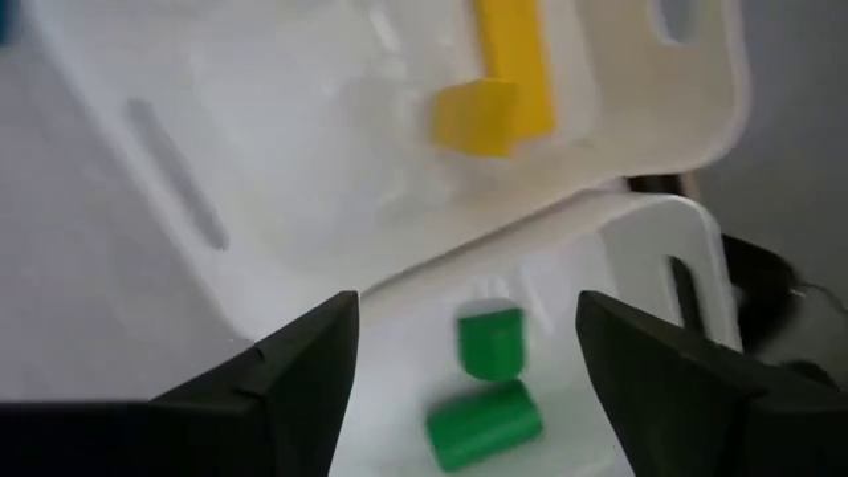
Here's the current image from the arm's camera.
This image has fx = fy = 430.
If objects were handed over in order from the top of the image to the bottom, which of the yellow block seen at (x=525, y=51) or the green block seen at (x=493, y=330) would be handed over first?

The yellow block

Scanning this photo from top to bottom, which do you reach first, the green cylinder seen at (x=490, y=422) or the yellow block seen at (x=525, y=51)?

The yellow block

